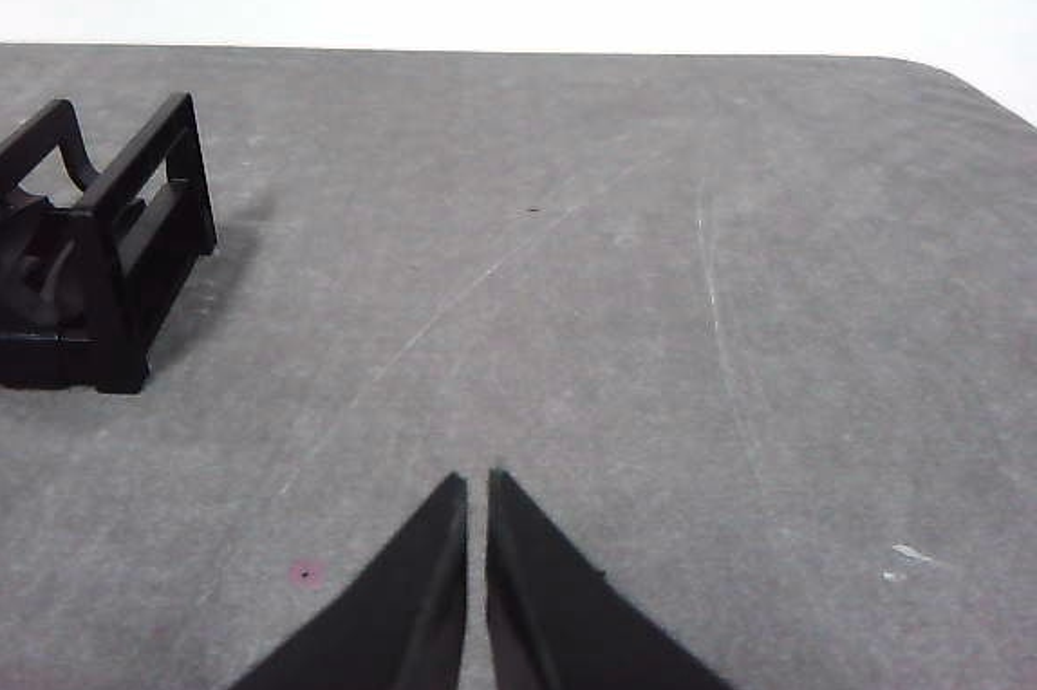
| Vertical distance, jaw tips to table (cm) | 11.3 |
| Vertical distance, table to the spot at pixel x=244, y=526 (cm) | 0.0 |
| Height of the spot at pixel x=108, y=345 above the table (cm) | 2.0 |
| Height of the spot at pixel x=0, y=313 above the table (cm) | 2.9 |
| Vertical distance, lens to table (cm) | 20.6 |
